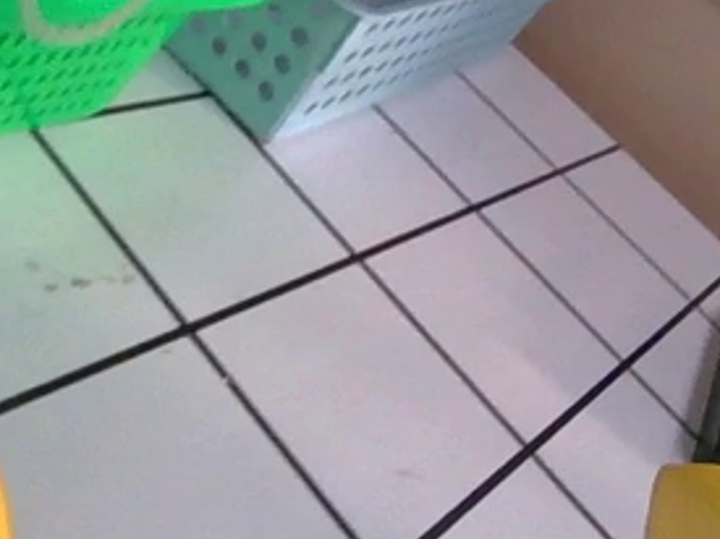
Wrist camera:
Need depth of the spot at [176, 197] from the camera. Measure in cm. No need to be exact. 39 centimeters.
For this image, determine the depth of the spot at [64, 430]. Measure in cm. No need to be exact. 30 centimeters.
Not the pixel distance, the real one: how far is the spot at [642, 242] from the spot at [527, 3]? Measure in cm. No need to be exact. 15 centimeters.
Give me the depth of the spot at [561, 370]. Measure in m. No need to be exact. 0.45 meters.
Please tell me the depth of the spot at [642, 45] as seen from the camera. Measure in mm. 704 millimeters.
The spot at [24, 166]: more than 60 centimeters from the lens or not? No.
